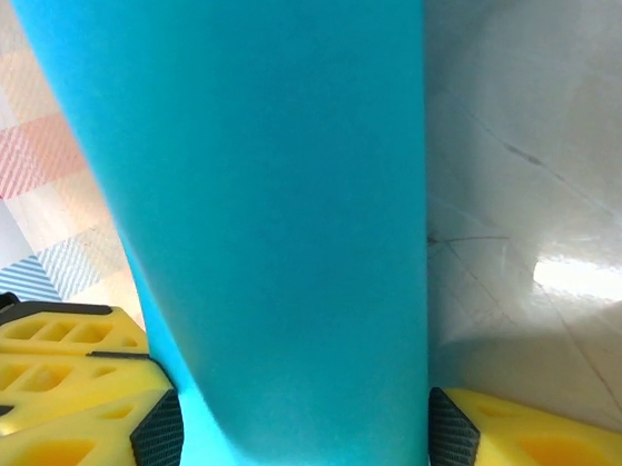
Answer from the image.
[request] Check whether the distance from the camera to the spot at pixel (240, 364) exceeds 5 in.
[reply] No
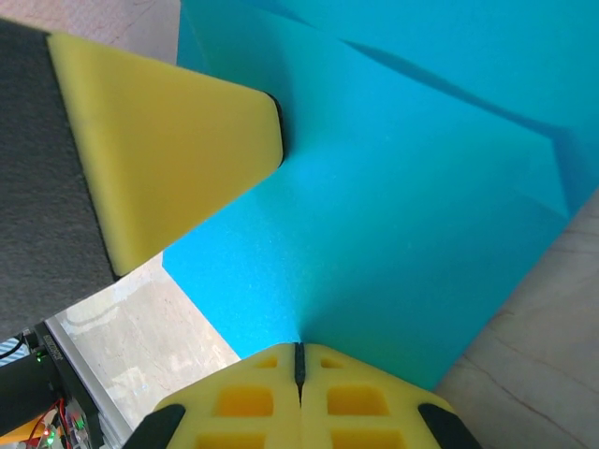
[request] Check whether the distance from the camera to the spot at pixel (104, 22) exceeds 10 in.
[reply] No
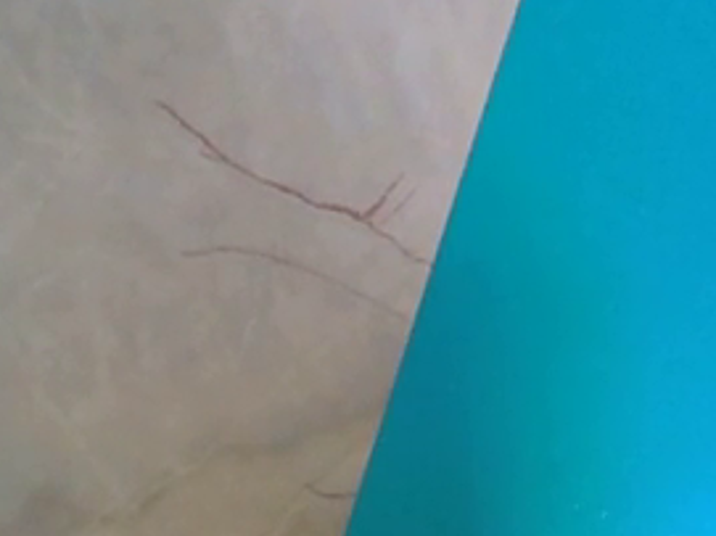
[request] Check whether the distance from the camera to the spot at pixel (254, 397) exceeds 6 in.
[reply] No
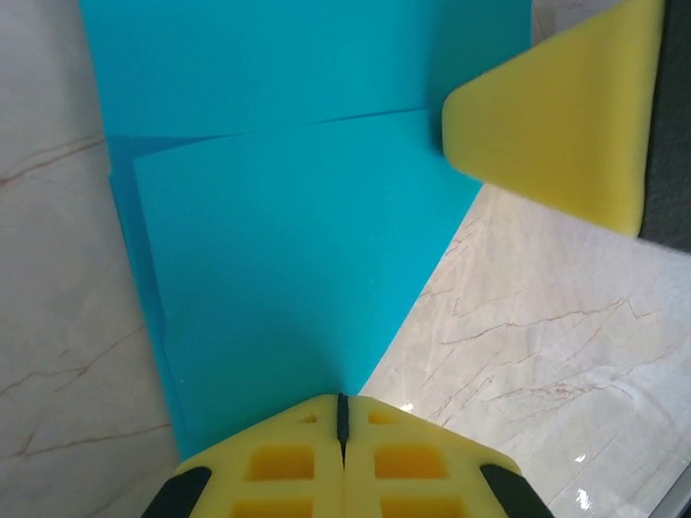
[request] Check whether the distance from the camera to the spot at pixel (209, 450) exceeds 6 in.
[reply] No
